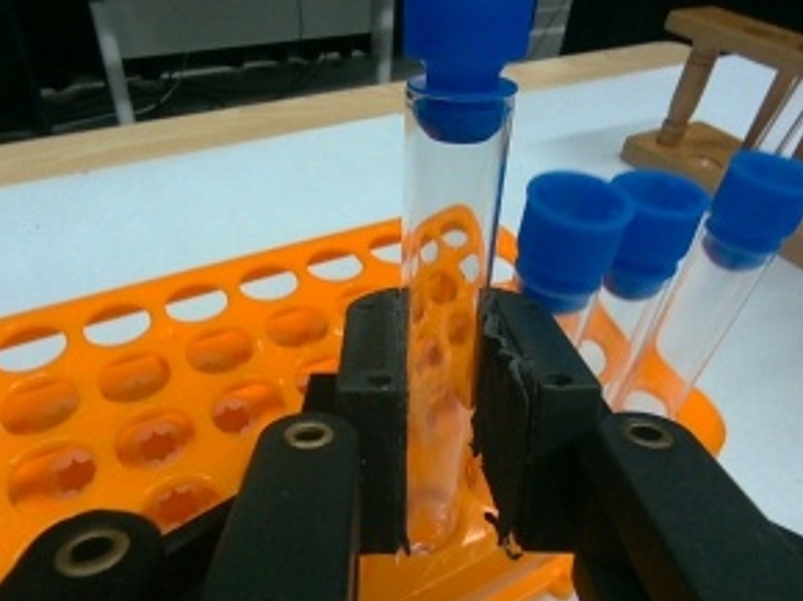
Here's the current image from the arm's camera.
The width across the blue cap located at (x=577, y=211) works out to 15 millimetres.
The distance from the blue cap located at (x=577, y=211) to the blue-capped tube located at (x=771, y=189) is 42 millimetres.
